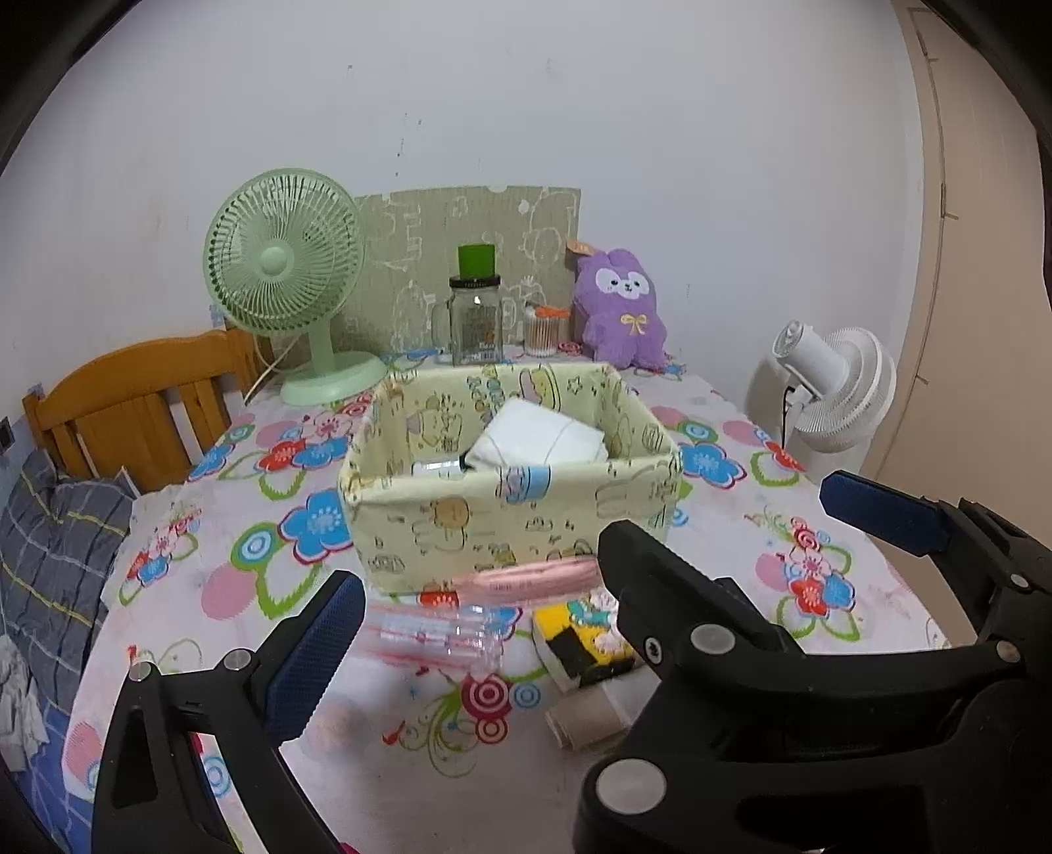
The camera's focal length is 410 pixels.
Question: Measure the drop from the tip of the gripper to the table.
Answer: 0.118 metres

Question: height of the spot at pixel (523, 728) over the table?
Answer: 0.000 metres

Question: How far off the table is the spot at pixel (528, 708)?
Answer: 0.000 metres

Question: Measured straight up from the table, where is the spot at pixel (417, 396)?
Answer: 0.080 metres

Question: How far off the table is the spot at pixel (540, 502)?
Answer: 0.078 metres

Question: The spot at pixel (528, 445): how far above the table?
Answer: 0.071 metres

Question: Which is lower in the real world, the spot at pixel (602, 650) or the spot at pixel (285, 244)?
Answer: the spot at pixel (602, 650)

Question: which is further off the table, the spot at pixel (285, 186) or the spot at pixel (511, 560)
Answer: the spot at pixel (285, 186)

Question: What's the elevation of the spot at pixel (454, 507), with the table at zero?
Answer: 0.082 metres

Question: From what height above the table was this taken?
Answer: 0.220 metres

